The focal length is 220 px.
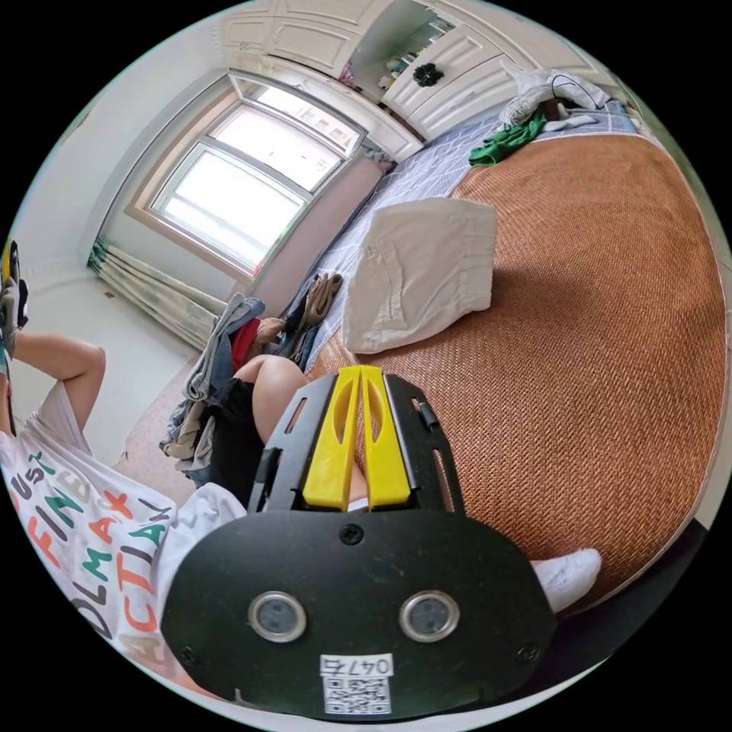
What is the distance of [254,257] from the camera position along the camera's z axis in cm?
240.7

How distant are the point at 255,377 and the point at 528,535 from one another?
0.758 m

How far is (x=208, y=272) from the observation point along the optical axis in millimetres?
2086

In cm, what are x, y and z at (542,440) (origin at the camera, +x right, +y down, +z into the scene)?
(22.0, 8.1, 21.8)

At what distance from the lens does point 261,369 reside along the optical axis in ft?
2.151

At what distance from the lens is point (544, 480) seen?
7.63 inches

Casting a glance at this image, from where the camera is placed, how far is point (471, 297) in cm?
37.1

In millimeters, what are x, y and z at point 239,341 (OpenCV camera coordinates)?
(-546, -144, 812)

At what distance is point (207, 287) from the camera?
7.014ft

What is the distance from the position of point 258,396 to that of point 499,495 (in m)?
0.613

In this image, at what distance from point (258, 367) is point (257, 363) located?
0.073 ft

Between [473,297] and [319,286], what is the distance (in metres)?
0.821

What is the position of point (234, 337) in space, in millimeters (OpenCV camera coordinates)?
(-565, -163, 804)

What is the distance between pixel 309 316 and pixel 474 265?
2.680 ft

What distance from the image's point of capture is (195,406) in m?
0.742

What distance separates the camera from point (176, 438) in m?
0.698

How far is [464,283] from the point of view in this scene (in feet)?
1.212

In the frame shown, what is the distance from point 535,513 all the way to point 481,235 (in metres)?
0.441
